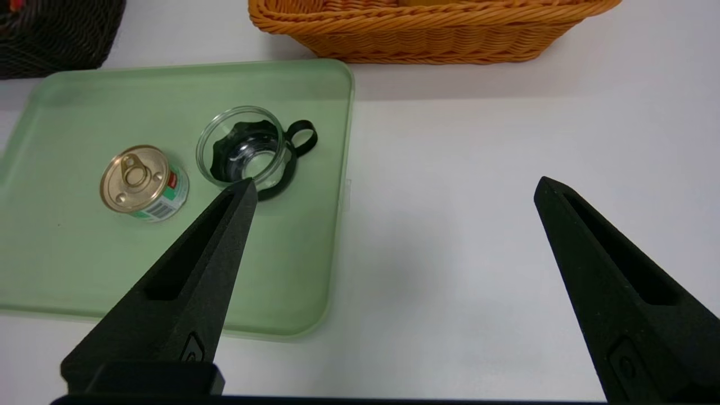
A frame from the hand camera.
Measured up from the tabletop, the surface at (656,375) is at 216 mm.
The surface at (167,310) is 228 mm above the tabletop.
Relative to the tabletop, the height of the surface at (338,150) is 0 mm.
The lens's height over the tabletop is 294 mm.
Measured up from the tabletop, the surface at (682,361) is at 221 mm.
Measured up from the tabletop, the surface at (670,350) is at 220 mm.
